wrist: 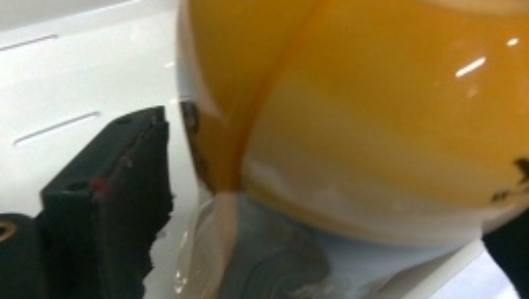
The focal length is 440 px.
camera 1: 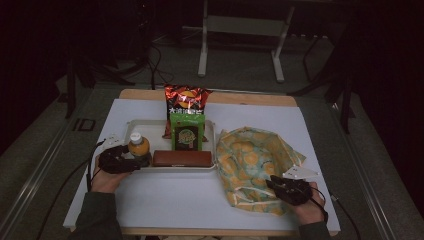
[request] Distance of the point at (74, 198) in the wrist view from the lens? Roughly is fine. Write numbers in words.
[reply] sixty-eight millimetres
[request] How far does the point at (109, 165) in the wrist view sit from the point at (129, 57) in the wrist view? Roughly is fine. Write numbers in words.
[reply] one hundred fifty-five millimetres
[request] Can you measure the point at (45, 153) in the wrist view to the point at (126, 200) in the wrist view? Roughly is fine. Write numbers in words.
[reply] one hundred twenty-one millimetres
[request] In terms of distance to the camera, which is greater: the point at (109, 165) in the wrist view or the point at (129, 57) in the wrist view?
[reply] the point at (129, 57) in the wrist view
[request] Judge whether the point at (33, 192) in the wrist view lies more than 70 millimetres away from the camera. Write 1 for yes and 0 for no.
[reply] 1
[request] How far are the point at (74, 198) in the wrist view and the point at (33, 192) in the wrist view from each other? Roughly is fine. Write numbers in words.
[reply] one hundred seventeen millimetres
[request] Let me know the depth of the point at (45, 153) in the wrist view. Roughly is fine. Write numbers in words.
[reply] one hundred eighty millimetres
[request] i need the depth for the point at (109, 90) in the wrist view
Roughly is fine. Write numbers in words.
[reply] two hundred three millimetres
